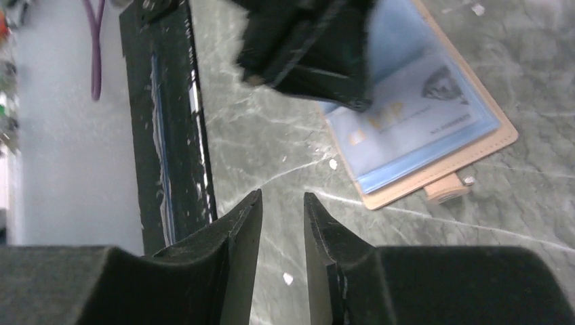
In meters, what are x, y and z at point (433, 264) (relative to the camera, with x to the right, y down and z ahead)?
(0.015, 0.011, 0.032)

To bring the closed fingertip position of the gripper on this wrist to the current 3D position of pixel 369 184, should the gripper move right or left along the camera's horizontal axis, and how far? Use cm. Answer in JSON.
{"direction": "right", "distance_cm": 6.0}

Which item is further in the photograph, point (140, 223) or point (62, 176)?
point (62, 176)

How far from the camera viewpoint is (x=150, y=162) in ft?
1.15

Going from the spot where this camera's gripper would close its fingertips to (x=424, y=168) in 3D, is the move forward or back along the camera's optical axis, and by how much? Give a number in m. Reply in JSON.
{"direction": "forward", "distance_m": 0.051}

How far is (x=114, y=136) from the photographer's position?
0.40 metres

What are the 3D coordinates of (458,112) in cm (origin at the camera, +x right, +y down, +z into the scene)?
(10.9, -3.2, 19.3)

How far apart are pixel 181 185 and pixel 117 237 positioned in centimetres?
14.1

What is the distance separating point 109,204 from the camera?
397mm

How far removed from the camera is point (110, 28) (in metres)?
0.42

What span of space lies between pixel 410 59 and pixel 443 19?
0.106 ft

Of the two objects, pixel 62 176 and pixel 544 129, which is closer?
pixel 544 129

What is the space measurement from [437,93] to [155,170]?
0.995ft

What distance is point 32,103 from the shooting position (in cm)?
55.4

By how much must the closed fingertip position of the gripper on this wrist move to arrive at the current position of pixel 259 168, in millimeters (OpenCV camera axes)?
(-25, -12, 125)

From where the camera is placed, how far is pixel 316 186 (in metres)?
0.24

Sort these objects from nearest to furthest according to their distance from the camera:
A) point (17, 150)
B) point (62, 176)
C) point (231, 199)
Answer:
point (231, 199)
point (62, 176)
point (17, 150)

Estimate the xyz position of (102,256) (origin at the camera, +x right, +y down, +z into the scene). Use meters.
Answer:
(-0.021, 0.011, 0.032)

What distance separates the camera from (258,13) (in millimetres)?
134

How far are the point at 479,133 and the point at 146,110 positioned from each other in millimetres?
349

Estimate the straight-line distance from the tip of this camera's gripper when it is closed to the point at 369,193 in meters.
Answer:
0.09

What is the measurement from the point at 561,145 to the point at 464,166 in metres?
0.05

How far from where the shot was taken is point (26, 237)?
54.0cm

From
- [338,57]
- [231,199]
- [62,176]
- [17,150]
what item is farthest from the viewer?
[17,150]

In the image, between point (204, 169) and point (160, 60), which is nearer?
point (204, 169)

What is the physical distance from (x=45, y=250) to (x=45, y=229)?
621mm

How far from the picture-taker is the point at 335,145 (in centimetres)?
23.6
